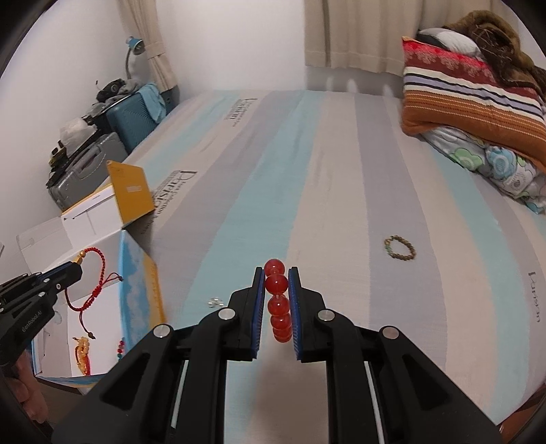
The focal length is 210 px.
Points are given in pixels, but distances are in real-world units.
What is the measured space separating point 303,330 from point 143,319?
280 millimetres

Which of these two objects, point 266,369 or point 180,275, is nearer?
point 266,369

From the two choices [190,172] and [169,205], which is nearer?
[169,205]

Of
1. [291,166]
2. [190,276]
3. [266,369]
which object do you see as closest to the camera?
[266,369]

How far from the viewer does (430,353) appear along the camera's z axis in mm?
215

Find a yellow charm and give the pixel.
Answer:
(82,353)

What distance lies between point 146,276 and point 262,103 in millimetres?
882

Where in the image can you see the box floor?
(102,324)

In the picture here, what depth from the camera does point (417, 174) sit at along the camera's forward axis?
0.50 metres

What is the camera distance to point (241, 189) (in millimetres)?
507

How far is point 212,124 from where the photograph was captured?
0.81 meters

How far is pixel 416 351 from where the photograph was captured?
0.05 m

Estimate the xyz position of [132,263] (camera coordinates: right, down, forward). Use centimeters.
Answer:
(-23.3, 6.4, 27.4)

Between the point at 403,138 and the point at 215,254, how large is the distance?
0.73 m

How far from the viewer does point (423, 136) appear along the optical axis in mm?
626

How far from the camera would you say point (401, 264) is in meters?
0.33

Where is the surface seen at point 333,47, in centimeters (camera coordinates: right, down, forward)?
(24.6, -78.1, 67.4)

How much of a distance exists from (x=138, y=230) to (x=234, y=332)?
0.50m

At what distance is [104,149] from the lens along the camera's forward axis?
70.4 cm
